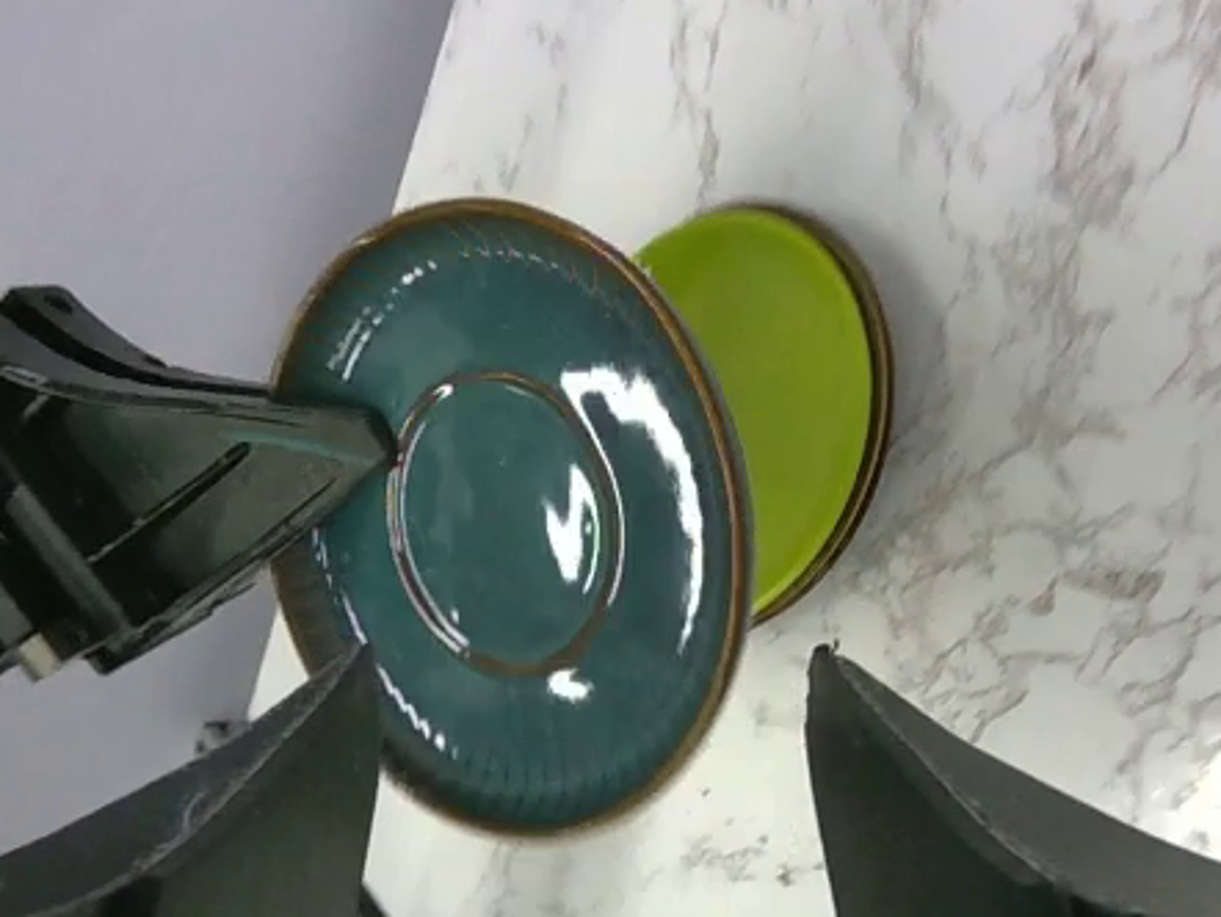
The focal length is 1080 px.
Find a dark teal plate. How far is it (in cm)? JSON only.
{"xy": [542, 575], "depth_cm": 24.1}
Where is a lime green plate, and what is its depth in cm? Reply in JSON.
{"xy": [774, 294], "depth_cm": 37.2}
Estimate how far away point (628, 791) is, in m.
0.220
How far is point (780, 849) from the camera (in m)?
0.367
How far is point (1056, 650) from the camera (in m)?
0.303
